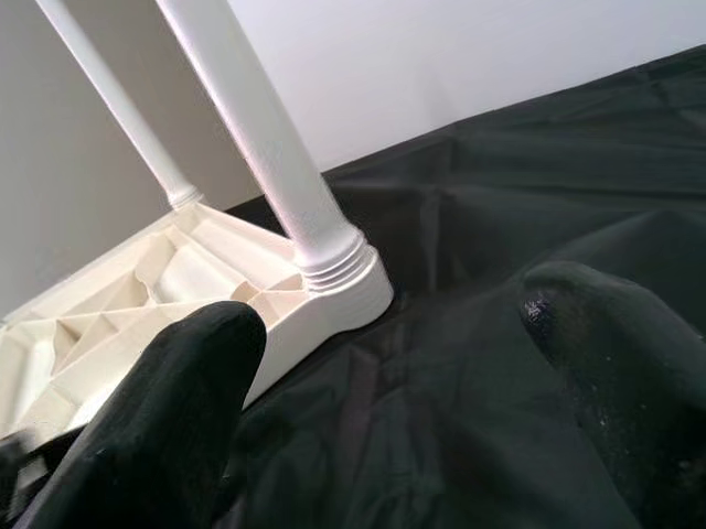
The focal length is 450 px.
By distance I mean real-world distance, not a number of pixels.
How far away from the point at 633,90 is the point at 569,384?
42.8 cm

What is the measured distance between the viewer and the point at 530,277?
0.345 ft

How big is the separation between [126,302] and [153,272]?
49 millimetres

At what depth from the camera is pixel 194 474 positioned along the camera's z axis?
0.068m

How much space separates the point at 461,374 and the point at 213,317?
176 mm

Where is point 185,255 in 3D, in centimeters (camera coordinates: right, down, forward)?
(-19.2, -0.4, 50.8)

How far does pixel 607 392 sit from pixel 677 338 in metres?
0.014

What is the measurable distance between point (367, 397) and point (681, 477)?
19.0cm

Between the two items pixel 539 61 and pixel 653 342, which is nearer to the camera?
pixel 653 342

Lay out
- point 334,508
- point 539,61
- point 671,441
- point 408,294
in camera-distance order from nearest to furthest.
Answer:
point 671,441
point 334,508
point 408,294
point 539,61

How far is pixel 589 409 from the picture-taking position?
0.077m

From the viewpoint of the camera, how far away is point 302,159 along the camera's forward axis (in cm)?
25.4

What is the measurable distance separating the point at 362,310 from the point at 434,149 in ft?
0.918

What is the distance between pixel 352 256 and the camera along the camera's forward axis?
276mm

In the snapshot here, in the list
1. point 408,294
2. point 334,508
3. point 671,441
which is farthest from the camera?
point 408,294

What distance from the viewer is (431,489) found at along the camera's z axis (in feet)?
0.591

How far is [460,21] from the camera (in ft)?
1.488

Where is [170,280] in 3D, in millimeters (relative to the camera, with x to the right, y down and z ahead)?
(-194, 23, 470)

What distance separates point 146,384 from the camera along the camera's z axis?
0.220 ft

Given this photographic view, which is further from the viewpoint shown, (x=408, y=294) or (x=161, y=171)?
(x=161, y=171)

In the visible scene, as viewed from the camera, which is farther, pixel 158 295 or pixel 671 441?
pixel 158 295

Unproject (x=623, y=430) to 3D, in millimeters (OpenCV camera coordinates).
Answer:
(42, 27, 70)

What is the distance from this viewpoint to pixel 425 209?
1.347ft
